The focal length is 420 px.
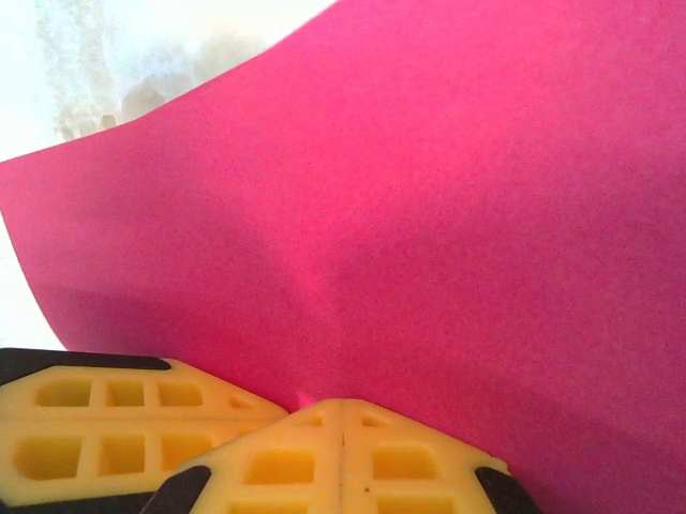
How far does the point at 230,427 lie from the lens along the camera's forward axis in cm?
9.1

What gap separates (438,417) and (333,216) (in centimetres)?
4.0

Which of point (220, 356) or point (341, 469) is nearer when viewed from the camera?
point (341, 469)

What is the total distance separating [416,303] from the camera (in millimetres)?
70

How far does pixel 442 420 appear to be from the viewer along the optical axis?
73 millimetres

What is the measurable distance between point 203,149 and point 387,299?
0.06 metres

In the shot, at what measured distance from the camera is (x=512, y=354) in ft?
0.20

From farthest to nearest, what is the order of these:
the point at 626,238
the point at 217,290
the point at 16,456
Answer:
the point at 217,290 → the point at 16,456 → the point at 626,238

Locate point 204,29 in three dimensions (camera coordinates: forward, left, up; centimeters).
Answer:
(9.0, 3.0, 5.0)

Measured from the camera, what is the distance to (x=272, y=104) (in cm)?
8.1

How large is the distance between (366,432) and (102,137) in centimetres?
11.2

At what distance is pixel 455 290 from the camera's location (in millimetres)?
65

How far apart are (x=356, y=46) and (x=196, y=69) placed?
47mm

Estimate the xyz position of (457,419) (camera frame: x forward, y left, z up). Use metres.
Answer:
(0.071, -0.019, -0.027)

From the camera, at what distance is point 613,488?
0.188 ft

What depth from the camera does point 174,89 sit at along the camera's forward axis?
0.335 ft

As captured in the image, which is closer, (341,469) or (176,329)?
(341,469)
